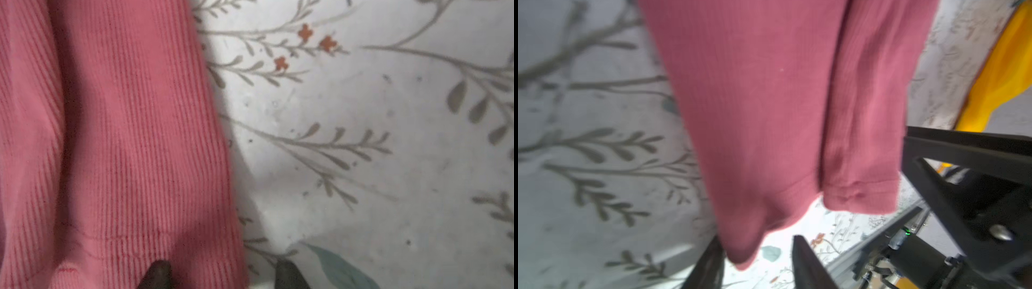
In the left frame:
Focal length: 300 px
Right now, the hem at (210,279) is 0.005 m from the gripper tips.
